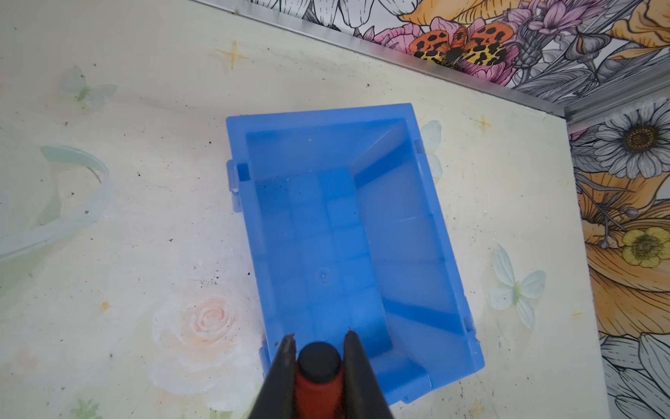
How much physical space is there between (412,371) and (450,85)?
0.379 meters

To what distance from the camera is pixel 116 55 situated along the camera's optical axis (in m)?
0.248

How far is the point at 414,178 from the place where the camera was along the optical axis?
0.735 feet

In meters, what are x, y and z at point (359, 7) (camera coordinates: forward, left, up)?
(0.341, -0.032, 0.253)

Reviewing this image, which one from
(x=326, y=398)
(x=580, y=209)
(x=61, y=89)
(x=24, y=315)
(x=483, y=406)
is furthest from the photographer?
(x=580, y=209)

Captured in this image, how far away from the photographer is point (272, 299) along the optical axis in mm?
159

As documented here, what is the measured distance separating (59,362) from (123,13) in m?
0.316

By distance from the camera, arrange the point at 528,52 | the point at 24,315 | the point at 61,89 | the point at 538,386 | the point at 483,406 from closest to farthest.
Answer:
1. the point at 24,315
2. the point at 61,89
3. the point at 483,406
4. the point at 538,386
5. the point at 528,52

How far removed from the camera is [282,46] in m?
0.317

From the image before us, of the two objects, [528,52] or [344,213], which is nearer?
[344,213]

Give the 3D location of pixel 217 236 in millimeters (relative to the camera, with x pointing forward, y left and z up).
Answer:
(255, 119, -26)

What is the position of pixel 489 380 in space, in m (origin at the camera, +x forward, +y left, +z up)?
(0.343, -0.196, -0.204)

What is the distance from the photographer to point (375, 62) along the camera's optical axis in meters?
0.365

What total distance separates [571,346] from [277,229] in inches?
18.27

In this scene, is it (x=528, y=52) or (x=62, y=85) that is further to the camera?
(x=528, y=52)

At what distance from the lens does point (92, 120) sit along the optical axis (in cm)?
23.2

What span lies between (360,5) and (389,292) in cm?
34.3

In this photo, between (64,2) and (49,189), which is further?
(64,2)

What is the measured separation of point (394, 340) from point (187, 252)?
0.237 m

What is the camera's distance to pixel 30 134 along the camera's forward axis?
0.700 feet

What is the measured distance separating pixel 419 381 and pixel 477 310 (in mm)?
159

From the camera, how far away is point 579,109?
523 millimetres

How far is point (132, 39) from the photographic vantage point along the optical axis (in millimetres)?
256
